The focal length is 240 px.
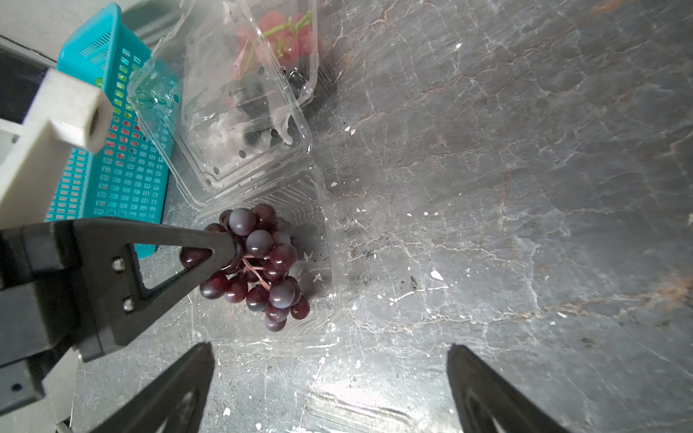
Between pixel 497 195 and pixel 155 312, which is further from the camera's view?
pixel 497 195

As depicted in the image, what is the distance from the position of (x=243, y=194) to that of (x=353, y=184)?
15.3 cm

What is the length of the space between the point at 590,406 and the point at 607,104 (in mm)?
174

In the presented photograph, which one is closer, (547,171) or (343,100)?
(547,171)

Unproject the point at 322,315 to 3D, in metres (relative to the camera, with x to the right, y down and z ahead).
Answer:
(-0.011, 0.090, 0.239)

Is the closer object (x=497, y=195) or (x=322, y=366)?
(x=497, y=195)

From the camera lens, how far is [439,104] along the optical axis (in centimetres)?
20.5

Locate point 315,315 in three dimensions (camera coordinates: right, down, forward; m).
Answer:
(-0.018, 0.091, 0.243)

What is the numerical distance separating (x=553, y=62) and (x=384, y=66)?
0.419 ft

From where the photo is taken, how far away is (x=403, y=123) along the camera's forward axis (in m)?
0.218

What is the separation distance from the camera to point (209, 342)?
31.4 cm

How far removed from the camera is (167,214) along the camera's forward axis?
39.4 centimetres

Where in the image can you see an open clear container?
[325,262]

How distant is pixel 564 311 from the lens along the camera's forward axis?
0.507ft

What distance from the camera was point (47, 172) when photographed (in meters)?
0.114

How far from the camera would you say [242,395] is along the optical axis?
0.912 ft

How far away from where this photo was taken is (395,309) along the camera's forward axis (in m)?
0.206

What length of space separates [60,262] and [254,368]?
0.224 metres
